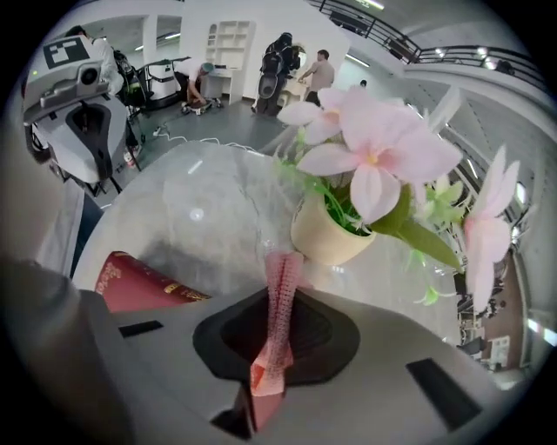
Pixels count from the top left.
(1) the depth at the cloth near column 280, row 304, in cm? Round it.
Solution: The cloth near column 280, row 304 sits about 8 centimetres away.
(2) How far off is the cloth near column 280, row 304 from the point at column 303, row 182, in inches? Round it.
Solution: My estimate is 4 inches.
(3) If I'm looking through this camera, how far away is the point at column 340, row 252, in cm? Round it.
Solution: 15 centimetres, roughly.
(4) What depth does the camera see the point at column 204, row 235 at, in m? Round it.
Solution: 0.16 metres.
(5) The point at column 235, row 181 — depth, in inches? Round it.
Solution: Around 9 inches.
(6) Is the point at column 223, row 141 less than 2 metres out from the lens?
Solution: Yes
